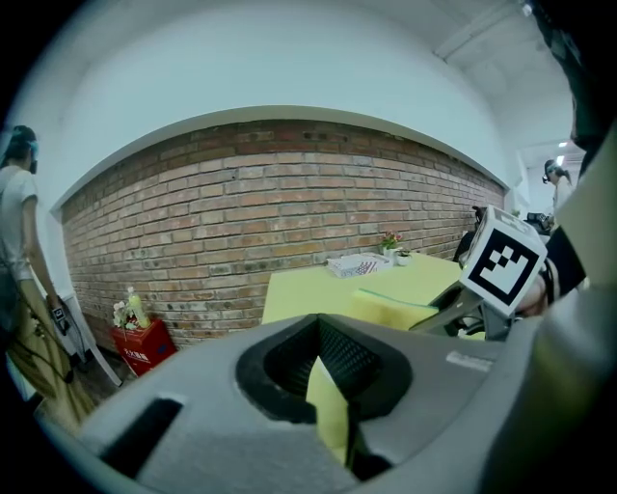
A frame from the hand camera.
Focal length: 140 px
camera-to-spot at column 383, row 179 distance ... 691 mm
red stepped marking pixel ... not in frame
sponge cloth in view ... YES
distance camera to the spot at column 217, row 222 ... 559 mm
